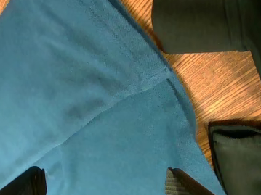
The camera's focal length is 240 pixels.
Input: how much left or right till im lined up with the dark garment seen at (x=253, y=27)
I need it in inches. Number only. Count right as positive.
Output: +4.1
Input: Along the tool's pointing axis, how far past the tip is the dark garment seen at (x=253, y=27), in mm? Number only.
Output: 99
